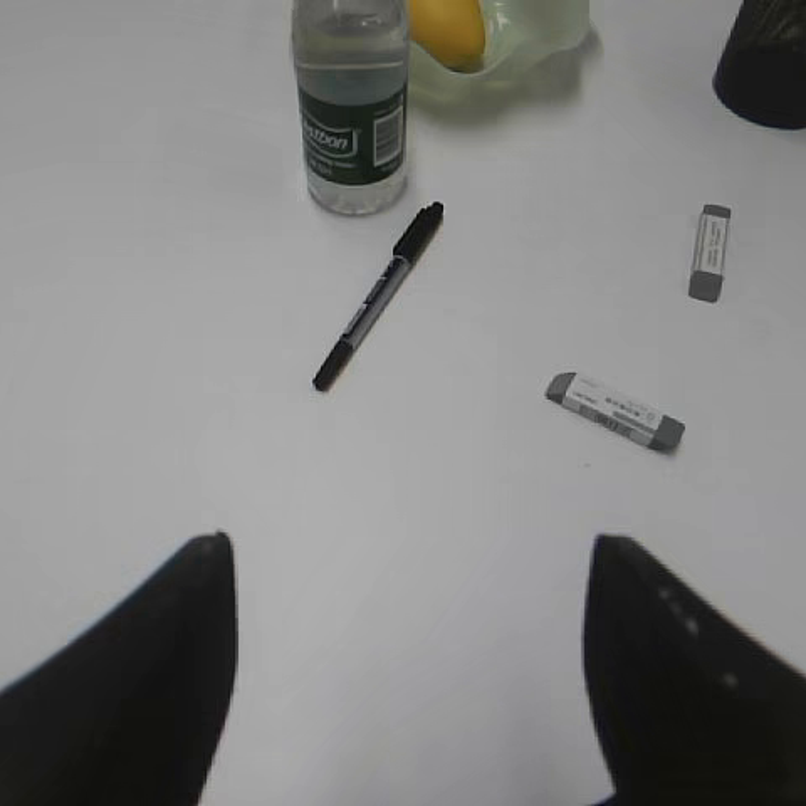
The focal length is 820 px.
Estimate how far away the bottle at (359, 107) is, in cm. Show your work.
Physical size ~ 5.4 cm
Edge pixels: (301, 107), (405, 107)
Size in the image = 405 - 301 = 104 px
Distance from the camera = focal length * physical size / size in the image = 820 * 5.4 / 104 = 42.6 cm
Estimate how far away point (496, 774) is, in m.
0.310
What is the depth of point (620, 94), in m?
0.546
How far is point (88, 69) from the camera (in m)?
0.553
